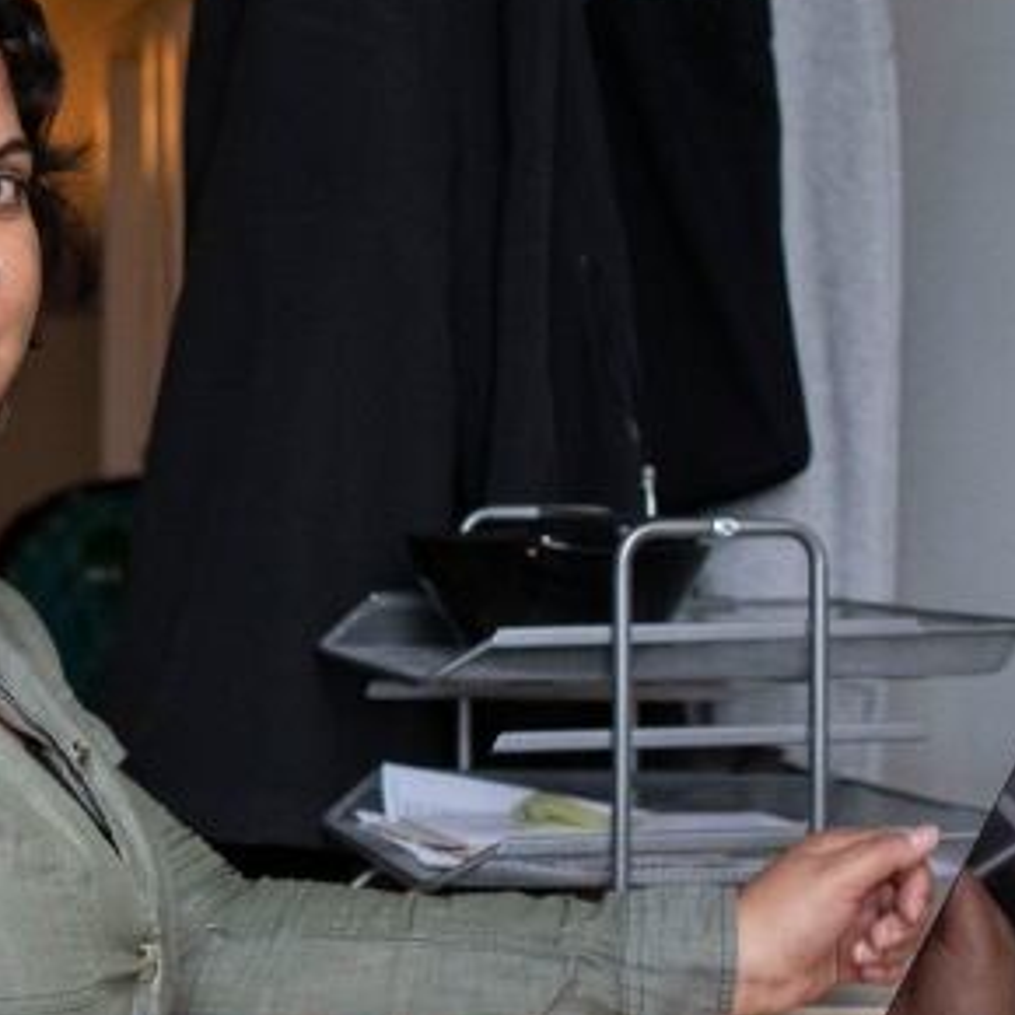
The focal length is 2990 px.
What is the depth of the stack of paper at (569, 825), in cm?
185.4
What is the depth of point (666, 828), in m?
1.81
